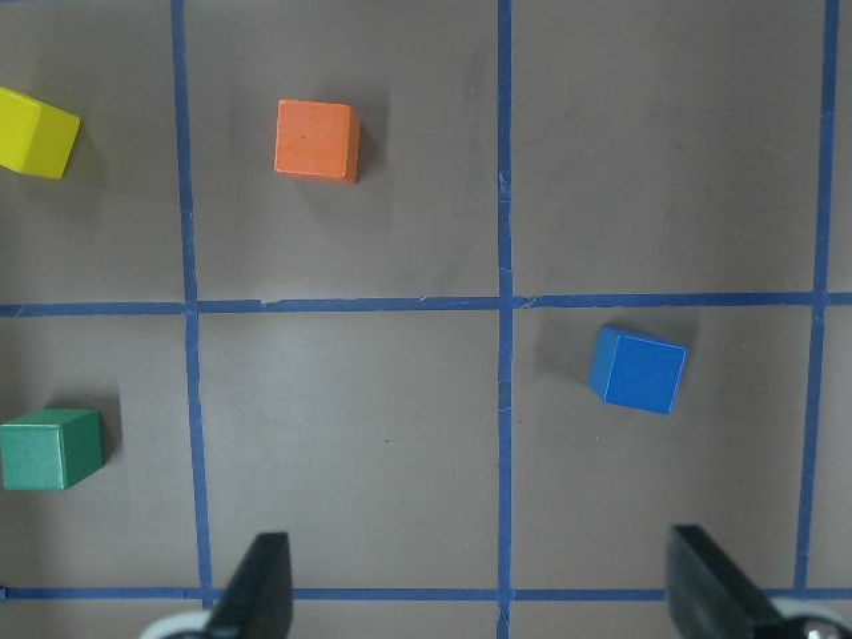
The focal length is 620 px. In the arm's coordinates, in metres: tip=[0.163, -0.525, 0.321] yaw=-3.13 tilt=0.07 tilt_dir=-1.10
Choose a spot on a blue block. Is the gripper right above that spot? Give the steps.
Blue block: pixel (637, 369)
Where the gripper would land: (458, 373)
Error right in the picture ≈ 0.122 m
Error up in the picture ≈ 0.008 m
Picture right, in the arm's axes = (cos(yaw), sin(yaw)) = (cos(-3.13), sin(-3.13)) = (-1.000, -0.012)
Picture up, in the arm's axes = (-sin(yaw), cos(yaw)) = (0.012, -1.000)
Move = error right · picture right + error up · picture up = 0.122 · (-1.000, -0.012) + 0.008 · (0.012, -1.000) = (-0.122, -0.009) m
New position = tip + move = (0.163, -0.525) + (-0.122, -0.009) = (0.041, -0.534) m
Length of the move = √((-0.122)² + (-0.009)²) = 0.122 m
Lined up (within 0.02 m)? 0.122 ≥ 0.02, so no
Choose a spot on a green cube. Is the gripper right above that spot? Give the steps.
Green cube: pixel (51, 451)
Where the gripper would land: (458, 373)
Error right in the picture ≈ -0.298 m
Error up in the picture ≈ -0.046 m
Picture right, in the arm's axes = (cos(yaw), sin(yaw)) = (cos(-3.13), sin(-3.13)) = (-1.000, -0.012)
Picture up, in the arm's axes = (-sin(yaw), cos(yaw)) = (0.012, -1.000)
Move = error right · picture right + error up · picture up = -0.298 · (-1.000, -0.012) + (-0.046) · (0.012, -1.000) = (0.297, 0.050) m
New position = tip + move = (0.163, -0.525) + (0.297, 0.050) = (0.460, -0.475) m
Length of the move = √(0.297² + 0.050²) = 0.301 m
Lined up (within 0.02 m)? 0.301 ≥ 0.02, so no
